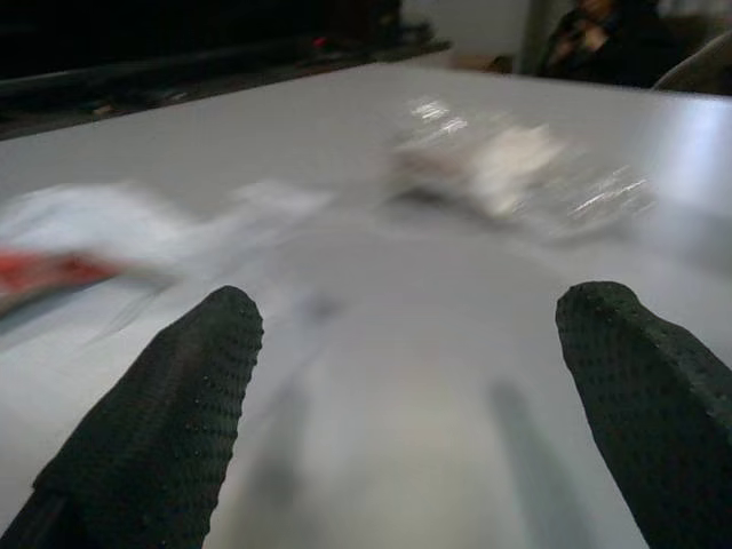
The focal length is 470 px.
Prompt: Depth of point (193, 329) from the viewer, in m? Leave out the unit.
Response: 0.076

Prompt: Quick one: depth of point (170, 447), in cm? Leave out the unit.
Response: 6.1

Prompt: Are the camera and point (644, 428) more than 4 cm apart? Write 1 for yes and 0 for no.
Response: 1

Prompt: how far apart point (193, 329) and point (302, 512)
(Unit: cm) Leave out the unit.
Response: 9.8

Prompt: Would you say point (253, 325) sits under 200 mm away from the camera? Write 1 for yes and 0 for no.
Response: 1

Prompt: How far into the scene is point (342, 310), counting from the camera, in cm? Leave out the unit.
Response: 22.8

